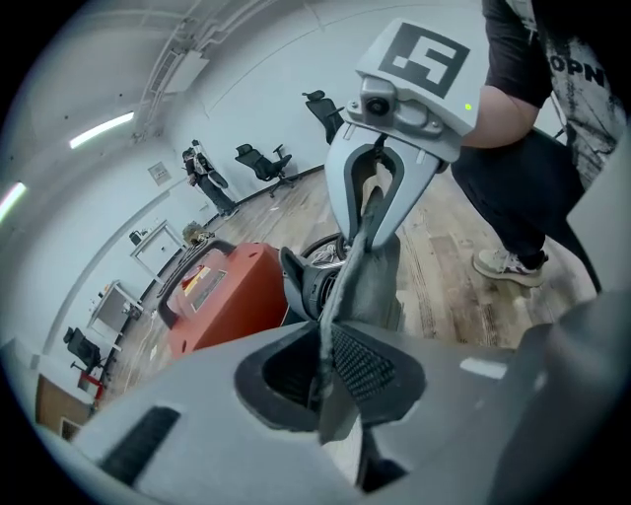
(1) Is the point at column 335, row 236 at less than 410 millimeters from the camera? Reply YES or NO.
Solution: NO
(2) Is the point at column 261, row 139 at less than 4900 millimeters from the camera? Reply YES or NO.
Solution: YES
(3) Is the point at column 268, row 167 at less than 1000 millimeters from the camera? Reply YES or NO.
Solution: NO
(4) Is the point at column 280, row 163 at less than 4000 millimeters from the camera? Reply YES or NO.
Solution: YES
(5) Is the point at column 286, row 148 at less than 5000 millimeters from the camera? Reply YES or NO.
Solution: YES
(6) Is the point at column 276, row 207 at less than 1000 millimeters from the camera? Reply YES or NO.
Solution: NO
